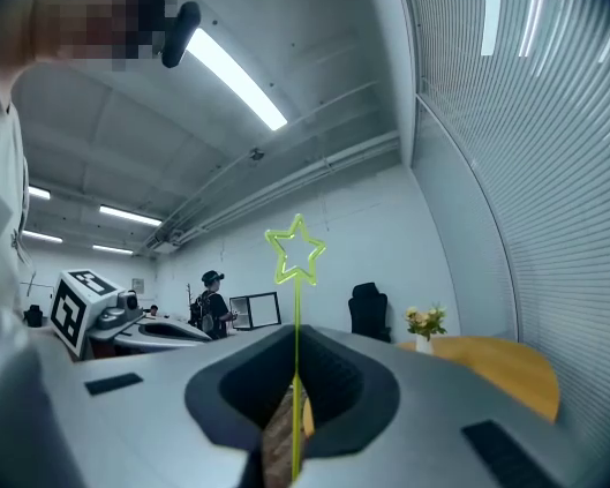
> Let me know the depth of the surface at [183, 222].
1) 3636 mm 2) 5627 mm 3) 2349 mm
1
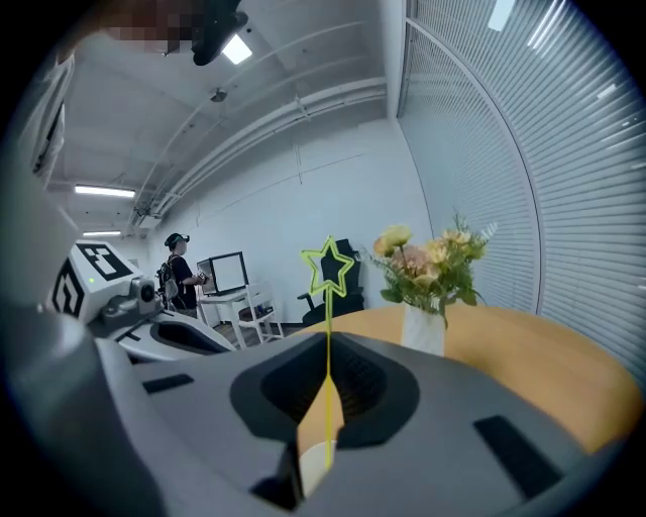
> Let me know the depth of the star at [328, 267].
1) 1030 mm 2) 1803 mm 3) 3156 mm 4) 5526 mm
2
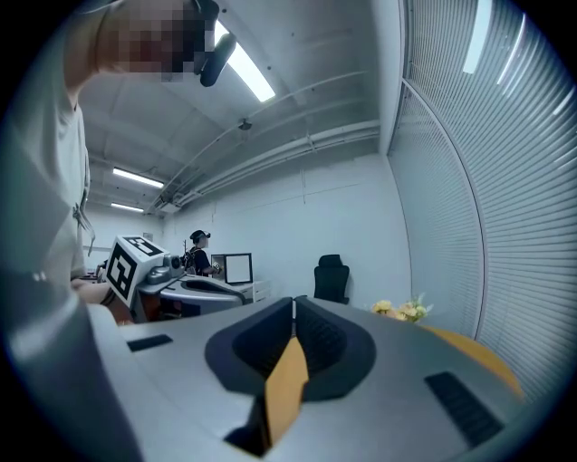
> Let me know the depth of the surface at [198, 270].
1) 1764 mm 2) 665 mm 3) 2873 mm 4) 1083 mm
1
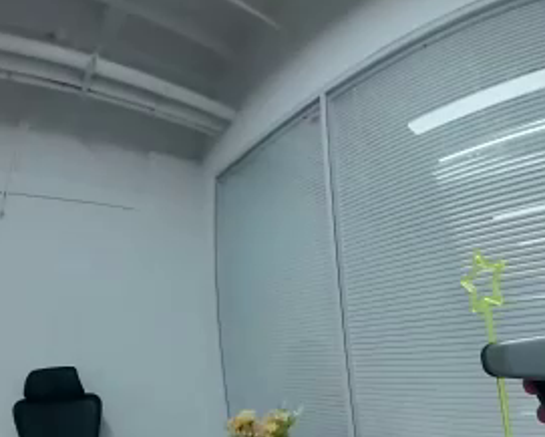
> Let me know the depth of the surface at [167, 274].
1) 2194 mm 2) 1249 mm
1
